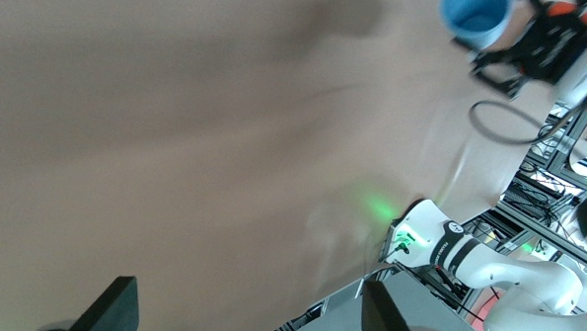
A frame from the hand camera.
My hand camera: how far up or down to the cup from my aim? Answer in a sentence.
Shift 21.3 cm up to line up.
Work out how far left or right the cup is from the claw. Answer in a sentence.
It comes to 25.0 cm right.
Along the gripper's pointing direction, would the cup lie beyond a 50 cm advance? Return a boolean.
False
